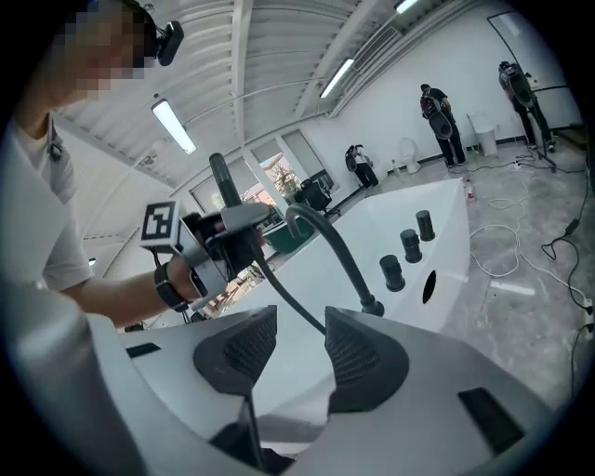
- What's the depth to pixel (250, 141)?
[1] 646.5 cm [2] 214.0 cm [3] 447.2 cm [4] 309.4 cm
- [4]
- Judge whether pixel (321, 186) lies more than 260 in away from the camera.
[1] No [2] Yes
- [1]
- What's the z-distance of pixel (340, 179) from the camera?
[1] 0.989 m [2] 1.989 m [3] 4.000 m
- [3]
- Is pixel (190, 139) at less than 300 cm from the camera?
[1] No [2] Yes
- [2]
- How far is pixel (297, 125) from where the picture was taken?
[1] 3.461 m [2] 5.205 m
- [1]
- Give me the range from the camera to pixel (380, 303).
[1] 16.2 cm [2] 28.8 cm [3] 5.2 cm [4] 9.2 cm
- [2]
